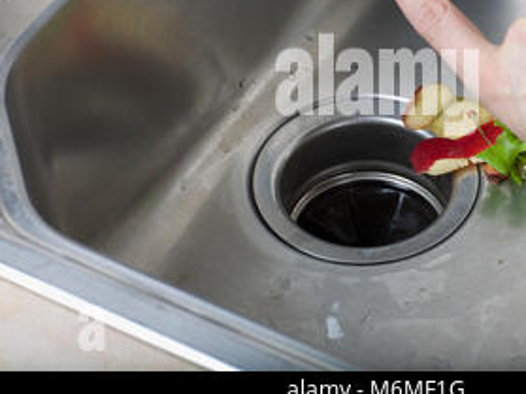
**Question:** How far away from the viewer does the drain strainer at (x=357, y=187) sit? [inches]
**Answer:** 33.2 inches

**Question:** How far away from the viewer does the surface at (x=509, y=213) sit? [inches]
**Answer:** 31.0 inches

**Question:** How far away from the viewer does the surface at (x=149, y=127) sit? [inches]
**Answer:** 31.4 inches

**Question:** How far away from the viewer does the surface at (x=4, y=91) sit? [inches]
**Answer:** 27.7 inches

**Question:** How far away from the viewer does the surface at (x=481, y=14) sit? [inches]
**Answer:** 34.6 inches

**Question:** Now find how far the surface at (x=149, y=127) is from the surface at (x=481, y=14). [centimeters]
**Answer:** 19.2 centimeters

